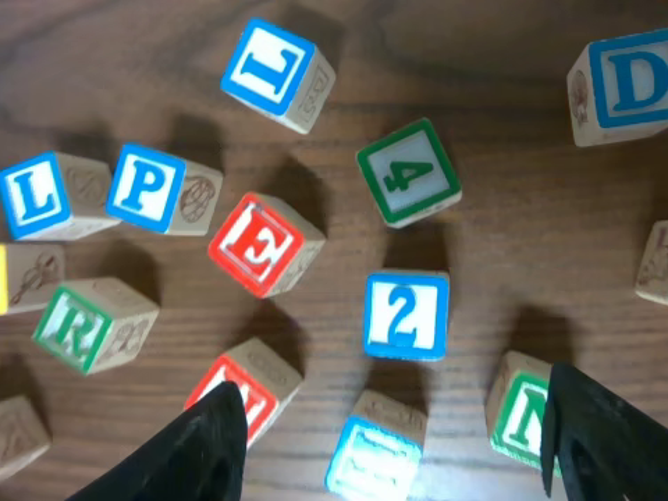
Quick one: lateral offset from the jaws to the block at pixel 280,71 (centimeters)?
3.9 centimeters left.
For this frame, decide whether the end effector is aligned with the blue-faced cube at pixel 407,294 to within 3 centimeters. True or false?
True.
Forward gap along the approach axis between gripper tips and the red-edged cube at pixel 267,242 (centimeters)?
8.4 centimeters.
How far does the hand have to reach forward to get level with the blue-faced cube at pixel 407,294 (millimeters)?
69 millimeters.
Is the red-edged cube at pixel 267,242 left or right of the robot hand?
Left.
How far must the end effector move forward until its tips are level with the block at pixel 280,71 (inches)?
4.3 inches.
